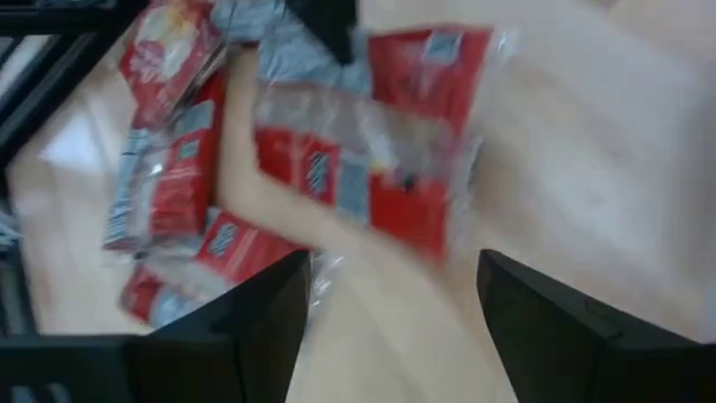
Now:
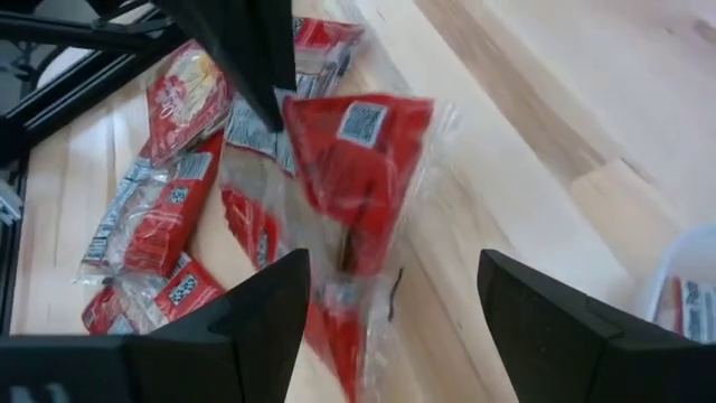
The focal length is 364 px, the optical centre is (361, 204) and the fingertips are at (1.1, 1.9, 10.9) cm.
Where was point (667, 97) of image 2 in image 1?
out of view
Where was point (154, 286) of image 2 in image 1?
[189, 245]
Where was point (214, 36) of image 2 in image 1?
out of view
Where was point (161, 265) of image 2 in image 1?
[191, 221]
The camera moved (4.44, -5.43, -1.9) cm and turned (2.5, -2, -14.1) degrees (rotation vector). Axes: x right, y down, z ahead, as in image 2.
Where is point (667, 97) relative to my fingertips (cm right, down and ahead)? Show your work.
Match in image 1: out of view, so can't triangulate
Depth by eye ≈ 21.0 cm
Right of the camera ≈ 17.9 cm
Down from the camera ≈ -6.2 cm
From the fingertips = (right, down, depth) − fingertips = (17.9, -6.2, 21.0) − (1.1, 1.9, 10.9) = (16.8, -8.1, 10.1) cm
Is that point where the fingertips would close? no
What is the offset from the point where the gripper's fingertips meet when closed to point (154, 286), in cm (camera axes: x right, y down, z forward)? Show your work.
Match in image 1: (189, 245)
Lens distortion: small
Without the rotation = (189, 245) rotated by (-2.5, 2, 14.1) degrees = (197, 219)
Shift in y = 219 − 286 = -67 px
Pixels from centre = 219 − 204 = 15 px
Depth = (focal length × move down − pixels from centre × move ahead) / shift = (364 × (-5.43) − 15 × (-1.9)) / (-67) = (-1976.52 − (-28.5)) / (-67) = -1948.02 / (-67) = 29.1 cm
Right of the camera ≈ -16.7 cm
Down from the camera ≈ 6.6 cm
From the fingertips = (right, down, depth) − fingertips = (-16.7, 6.6, 29.1) − (1.1, 1.9, 10.9) = (-17.8, 4.7, 18.2) cm
Is that point where the fingertips would close? no
